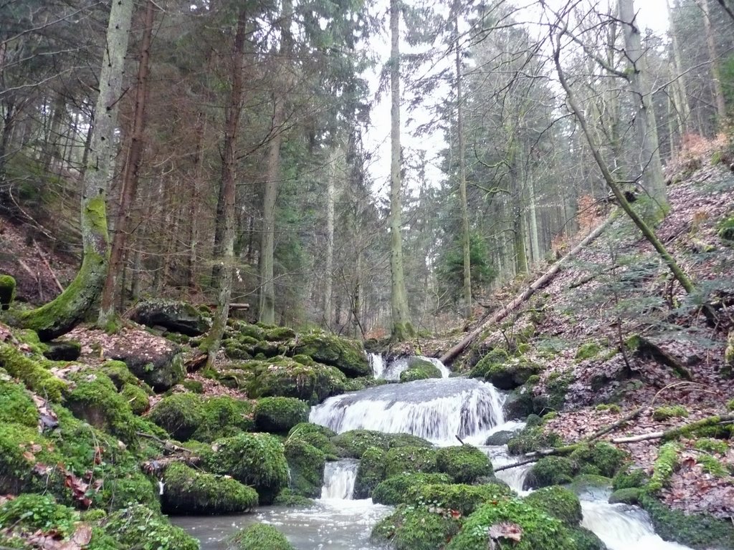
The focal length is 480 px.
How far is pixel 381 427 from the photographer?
380 inches

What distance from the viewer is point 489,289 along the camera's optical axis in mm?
24016

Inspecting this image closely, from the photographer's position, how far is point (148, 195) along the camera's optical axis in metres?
12.6

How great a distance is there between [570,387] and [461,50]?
6321 mm

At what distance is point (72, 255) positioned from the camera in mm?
16547

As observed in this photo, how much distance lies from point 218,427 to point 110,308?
11.6 ft

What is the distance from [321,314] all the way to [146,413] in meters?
20.8

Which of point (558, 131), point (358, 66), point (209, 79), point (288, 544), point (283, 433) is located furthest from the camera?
point (558, 131)

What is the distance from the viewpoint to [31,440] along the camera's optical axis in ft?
12.3

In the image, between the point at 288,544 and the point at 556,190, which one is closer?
the point at 288,544

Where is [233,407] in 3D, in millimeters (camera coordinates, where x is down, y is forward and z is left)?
(2299, 8281, 2324)

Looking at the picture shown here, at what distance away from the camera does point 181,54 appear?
1327 cm

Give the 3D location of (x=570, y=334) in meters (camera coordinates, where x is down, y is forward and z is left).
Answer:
(1.41, 11.34, -4.84)

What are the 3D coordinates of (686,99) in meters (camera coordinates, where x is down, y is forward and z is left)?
(-8.02, 21.70, -14.55)

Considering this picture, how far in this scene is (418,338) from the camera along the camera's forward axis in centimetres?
1816

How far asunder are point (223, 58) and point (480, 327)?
36.5 ft

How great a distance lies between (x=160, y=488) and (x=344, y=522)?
6.74 feet

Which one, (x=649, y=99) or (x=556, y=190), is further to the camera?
(x=556, y=190)

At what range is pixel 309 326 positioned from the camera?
72.5 ft

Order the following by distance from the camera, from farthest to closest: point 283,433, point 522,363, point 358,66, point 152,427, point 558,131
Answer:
point 558,131 → point 358,66 → point 522,363 → point 283,433 → point 152,427

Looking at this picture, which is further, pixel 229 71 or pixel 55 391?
pixel 229 71

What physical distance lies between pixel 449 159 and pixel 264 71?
14.7 m

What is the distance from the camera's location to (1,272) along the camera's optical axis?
12547 mm
